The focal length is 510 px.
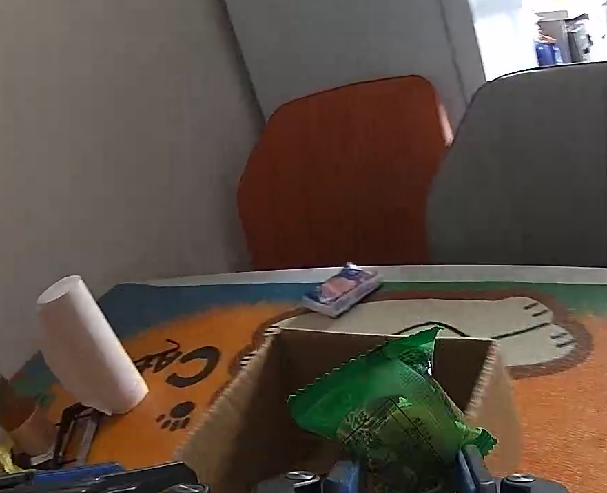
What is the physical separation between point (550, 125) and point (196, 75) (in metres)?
0.745

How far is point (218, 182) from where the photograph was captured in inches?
43.75

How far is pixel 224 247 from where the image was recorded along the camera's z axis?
3.697 feet

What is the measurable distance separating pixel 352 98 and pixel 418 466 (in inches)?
34.84

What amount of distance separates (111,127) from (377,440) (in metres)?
0.927

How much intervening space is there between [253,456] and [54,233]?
0.687 metres

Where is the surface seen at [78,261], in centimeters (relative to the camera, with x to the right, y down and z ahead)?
(-40.9, 1.3, 86.8)

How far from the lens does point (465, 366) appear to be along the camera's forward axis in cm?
26.2

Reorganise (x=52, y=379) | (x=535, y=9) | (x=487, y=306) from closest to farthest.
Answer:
(x=487, y=306)
(x=52, y=379)
(x=535, y=9)

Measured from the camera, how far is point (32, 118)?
2.600ft

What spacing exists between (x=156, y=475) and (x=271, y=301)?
0.427 meters

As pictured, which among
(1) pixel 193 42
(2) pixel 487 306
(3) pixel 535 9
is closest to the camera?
(2) pixel 487 306

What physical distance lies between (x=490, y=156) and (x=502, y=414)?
0.461 m

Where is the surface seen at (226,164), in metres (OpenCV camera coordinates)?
(-0.174, -0.182, 1.128)

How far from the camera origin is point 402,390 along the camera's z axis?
13.4cm

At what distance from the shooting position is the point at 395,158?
876 mm

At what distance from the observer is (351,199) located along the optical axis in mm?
951

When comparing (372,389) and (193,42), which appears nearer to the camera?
(372,389)

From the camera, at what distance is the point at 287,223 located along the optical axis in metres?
1.011

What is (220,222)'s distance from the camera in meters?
1.118

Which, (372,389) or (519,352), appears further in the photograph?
(519,352)

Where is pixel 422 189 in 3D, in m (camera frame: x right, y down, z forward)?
(0.196, -0.098, 0.843)

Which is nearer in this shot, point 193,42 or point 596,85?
point 596,85
